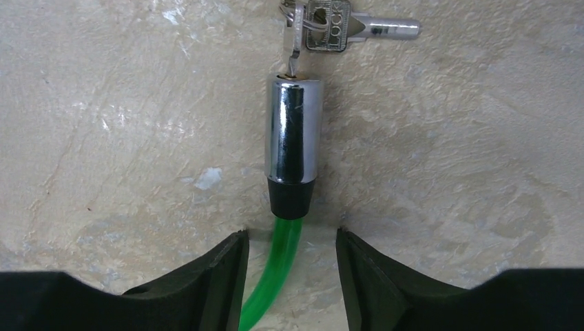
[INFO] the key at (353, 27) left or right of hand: right
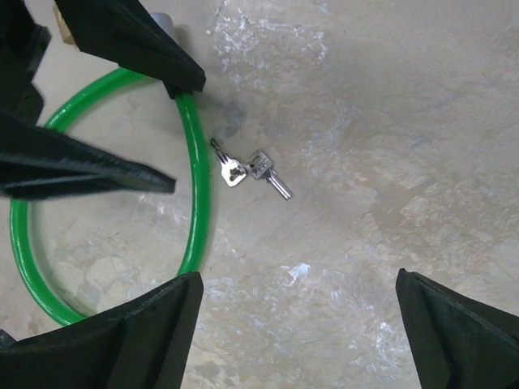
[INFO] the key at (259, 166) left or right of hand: left
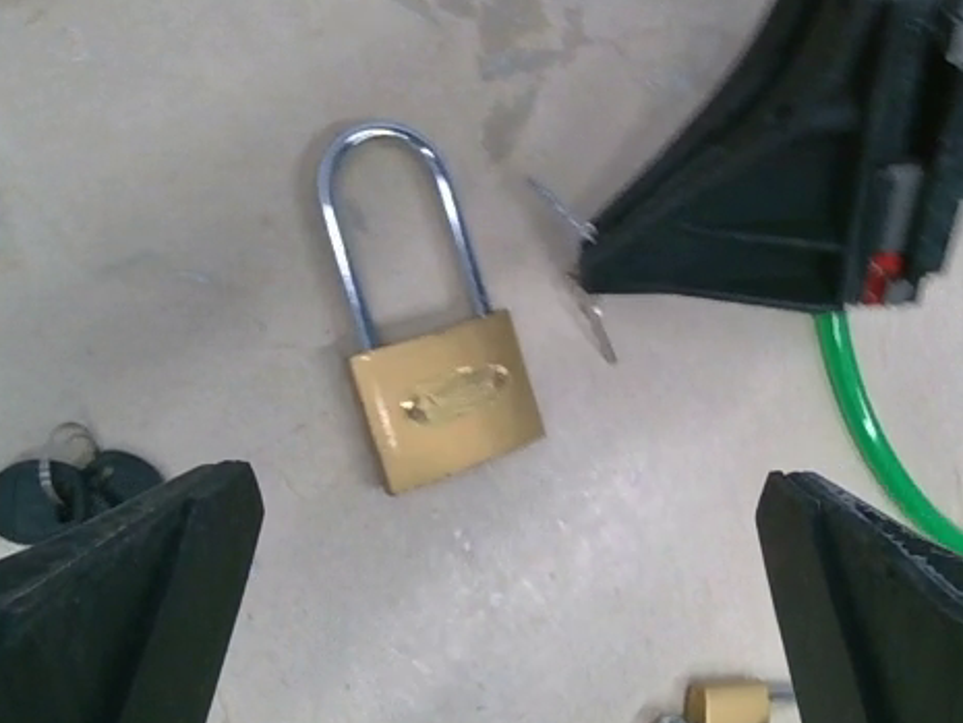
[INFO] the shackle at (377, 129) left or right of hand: left
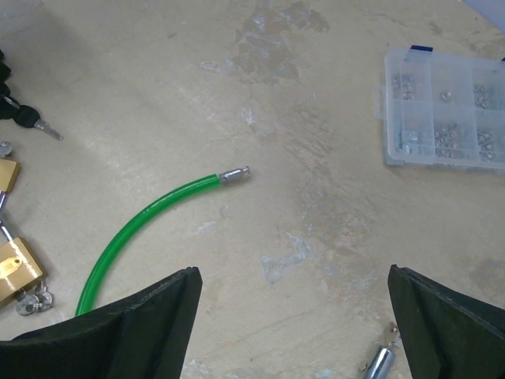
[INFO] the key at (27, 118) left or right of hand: left
